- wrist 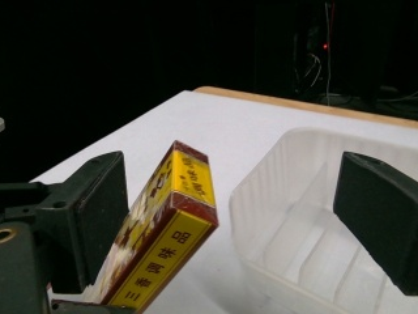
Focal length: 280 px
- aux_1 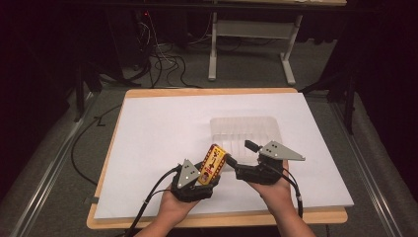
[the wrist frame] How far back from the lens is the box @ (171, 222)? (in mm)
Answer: 114mm
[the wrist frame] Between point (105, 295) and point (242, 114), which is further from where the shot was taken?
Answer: Point (242, 114)
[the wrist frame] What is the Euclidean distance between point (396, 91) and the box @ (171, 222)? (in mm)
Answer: 2125mm
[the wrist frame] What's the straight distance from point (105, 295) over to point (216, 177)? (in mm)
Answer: 265mm
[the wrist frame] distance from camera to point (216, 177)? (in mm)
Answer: 389mm
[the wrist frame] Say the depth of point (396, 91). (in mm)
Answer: 1807mm
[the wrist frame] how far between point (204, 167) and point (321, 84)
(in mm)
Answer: 2002mm
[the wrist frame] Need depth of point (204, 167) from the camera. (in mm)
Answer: 153mm
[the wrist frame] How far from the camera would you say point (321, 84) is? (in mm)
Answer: 1933mm
